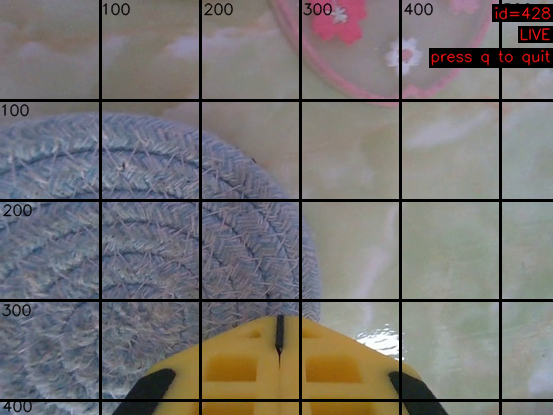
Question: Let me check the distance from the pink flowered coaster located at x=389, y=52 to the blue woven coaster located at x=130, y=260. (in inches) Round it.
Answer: 3 in

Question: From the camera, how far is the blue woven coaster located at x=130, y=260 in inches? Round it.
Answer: 3 in

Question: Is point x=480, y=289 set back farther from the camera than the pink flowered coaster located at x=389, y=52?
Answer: Yes

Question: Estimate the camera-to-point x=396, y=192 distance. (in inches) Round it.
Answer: 4 in

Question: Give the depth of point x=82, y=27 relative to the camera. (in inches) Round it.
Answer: 3 in

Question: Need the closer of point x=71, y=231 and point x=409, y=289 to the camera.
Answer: Point x=71, y=231

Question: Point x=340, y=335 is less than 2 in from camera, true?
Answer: No

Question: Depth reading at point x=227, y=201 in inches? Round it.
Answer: 4 in

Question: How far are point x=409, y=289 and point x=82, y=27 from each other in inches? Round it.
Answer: 5 in

